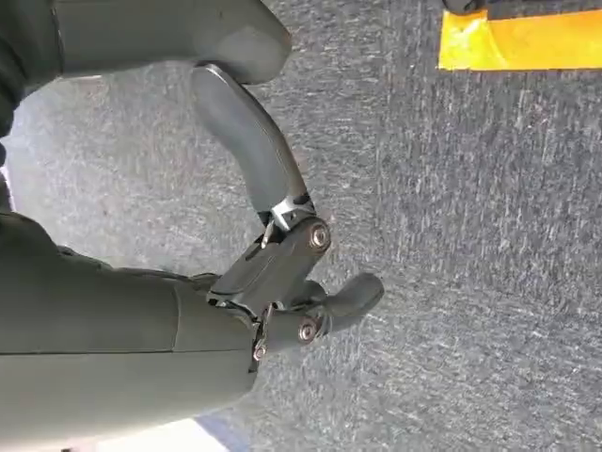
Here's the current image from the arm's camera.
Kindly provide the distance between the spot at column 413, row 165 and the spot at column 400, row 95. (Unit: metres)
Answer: Roughly 0.108 metres in a straight line.
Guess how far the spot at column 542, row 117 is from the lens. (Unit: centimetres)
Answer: I'd say 50.9 centimetres.
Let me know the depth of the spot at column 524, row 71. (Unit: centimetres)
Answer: It's about 50.8 centimetres away.
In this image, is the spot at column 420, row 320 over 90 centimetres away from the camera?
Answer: nope
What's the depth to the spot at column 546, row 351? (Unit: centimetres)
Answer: Roughly 57.7 centimetres from the viewpoint.
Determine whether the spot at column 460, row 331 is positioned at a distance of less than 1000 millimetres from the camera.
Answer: yep
